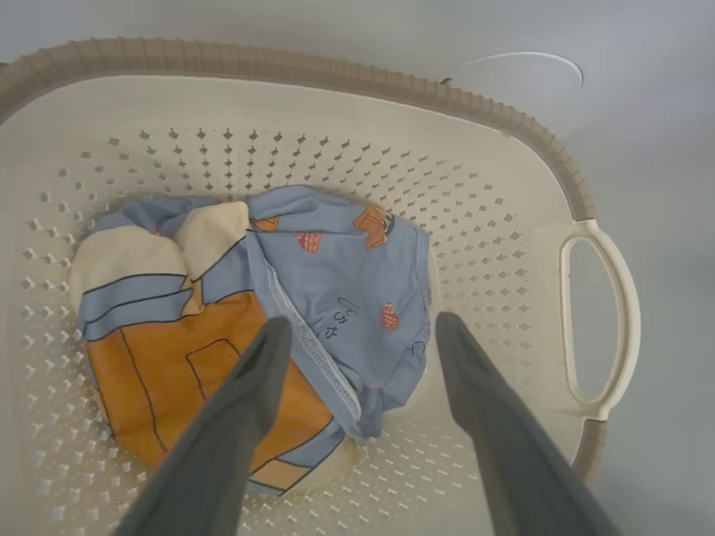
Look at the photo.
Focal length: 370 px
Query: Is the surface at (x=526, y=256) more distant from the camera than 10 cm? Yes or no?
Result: Yes.
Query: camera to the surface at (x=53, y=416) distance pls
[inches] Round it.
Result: Approx. 6 in.
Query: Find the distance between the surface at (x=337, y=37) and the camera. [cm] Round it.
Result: Approx. 19 cm.
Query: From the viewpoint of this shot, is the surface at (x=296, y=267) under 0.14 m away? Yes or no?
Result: No.
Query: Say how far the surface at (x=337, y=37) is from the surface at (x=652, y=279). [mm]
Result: Approx. 492 mm.
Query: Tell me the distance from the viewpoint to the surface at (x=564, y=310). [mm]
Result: Approx. 213 mm.
